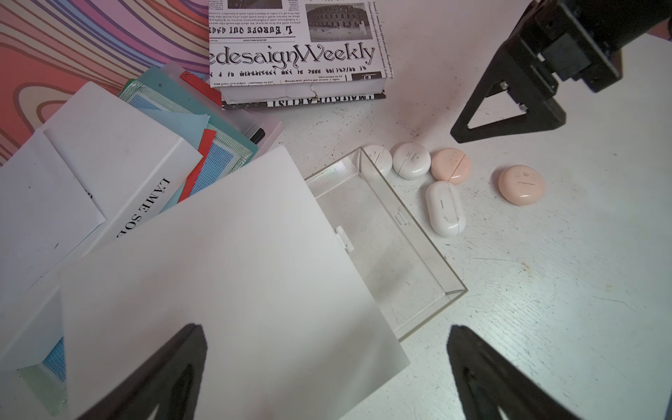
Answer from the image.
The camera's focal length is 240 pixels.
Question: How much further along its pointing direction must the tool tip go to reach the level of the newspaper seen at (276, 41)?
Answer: 33.4 centimeters

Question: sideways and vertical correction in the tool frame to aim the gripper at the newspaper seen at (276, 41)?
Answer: Left by 8.5 centimeters / up by 13.2 centimeters

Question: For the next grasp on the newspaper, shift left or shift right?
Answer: Left

